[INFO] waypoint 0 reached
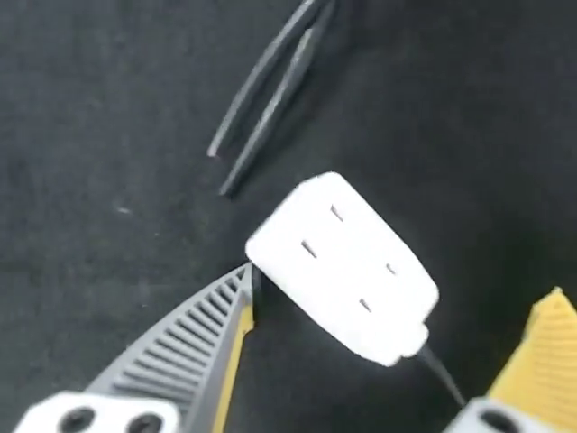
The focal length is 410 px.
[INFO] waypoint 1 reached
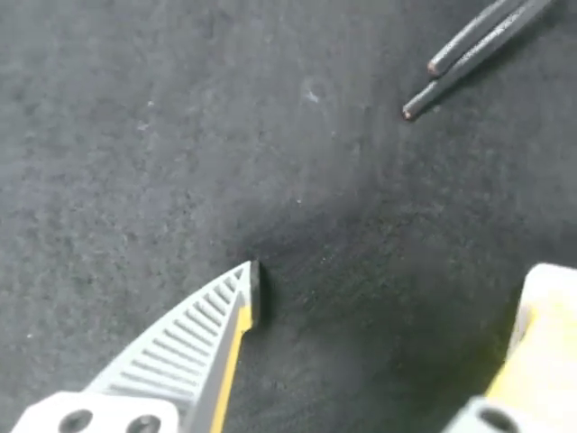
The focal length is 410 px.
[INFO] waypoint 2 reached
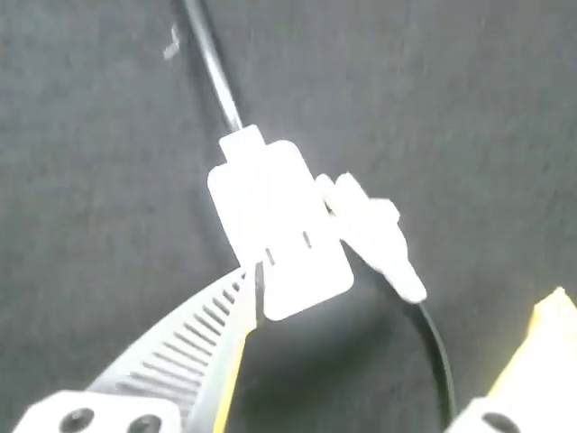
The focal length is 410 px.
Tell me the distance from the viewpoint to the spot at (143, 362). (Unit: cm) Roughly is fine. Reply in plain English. The range from the camera to the spot at (143, 362) is 9 centimetres.
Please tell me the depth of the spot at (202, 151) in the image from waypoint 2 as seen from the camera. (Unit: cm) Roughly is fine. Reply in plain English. Looking through the camera, the spot at (202, 151) in the image from waypoint 2 is about 16 centimetres away.
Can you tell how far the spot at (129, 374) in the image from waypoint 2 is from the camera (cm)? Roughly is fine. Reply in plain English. Relative to the camera, the spot at (129, 374) in the image from waypoint 2 sits at a depth of 8 centimetres.
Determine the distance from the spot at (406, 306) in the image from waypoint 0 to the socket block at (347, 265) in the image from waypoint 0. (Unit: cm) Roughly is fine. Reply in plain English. Straight-line distance, the spot at (406, 306) in the image from waypoint 0 to the socket block at (347, 265) in the image from waypoint 0: 2 centimetres.
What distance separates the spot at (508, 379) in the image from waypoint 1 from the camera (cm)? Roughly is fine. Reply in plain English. The picture puts the spot at (508, 379) in the image from waypoint 1 at a depth of 7 centimetres.
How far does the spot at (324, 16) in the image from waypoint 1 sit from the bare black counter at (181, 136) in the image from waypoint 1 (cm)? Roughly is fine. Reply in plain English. Going straight from the bare black counter at (181, 136) in the image from waypoint 1 to the spot at (324, 16) in the image from waypoint 1 covers 5 centimetres.
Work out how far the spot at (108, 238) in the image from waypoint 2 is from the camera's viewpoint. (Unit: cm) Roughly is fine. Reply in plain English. The distance between the lens and the spot at (108, 238) in the image from waypoint 2 is 15 centimetres.
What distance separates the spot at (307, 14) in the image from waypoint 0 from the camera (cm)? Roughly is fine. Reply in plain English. The spot at (307, 14) in the image from waypoint 0 appears at a camera distance of 11 centimetres.
